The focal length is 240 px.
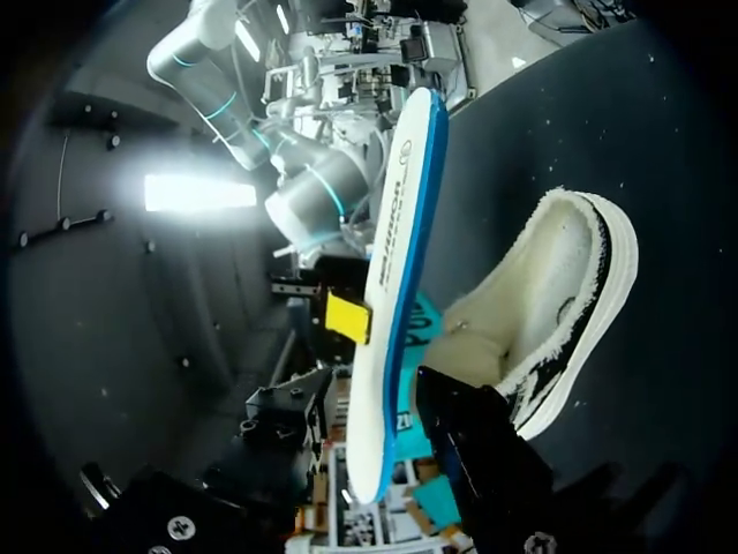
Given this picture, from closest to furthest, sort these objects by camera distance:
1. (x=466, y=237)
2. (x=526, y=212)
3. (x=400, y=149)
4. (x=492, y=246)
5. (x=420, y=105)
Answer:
(x=420, y=105) → (x=400, y=149) → (x=526, y=212) → (x=492, y=246) → (x=466, y=237)

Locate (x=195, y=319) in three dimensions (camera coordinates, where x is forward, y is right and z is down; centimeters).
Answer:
(242.0, -225.1, 44.0)

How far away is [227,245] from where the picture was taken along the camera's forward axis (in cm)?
323.3

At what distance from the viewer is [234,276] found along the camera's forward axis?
343.9cm

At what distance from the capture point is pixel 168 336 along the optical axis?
6.295 feet

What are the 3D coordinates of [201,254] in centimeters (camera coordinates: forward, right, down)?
(255.2, -225.2, -38.0)

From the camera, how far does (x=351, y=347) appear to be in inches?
9.94

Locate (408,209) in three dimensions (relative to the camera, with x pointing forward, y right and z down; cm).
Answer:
(8.6, 1.2, -2.7)

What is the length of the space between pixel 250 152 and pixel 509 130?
582 mm

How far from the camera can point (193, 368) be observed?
88.62 inches

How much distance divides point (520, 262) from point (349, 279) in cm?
14.8

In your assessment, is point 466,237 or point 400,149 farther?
point 466,237

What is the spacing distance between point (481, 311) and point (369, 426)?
117 mm

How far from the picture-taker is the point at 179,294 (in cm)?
213.5

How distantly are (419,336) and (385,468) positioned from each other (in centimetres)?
35.3

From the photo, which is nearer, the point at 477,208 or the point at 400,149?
the point at 400,149

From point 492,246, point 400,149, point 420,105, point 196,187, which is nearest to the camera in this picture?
point 420,105

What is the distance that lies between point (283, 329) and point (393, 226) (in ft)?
14.96

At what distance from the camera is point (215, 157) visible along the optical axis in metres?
2.41

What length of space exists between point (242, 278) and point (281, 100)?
330.0 centimetres

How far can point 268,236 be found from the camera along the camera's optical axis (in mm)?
4501

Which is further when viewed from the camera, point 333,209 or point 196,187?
point 196,187

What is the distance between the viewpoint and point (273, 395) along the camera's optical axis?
0.08m
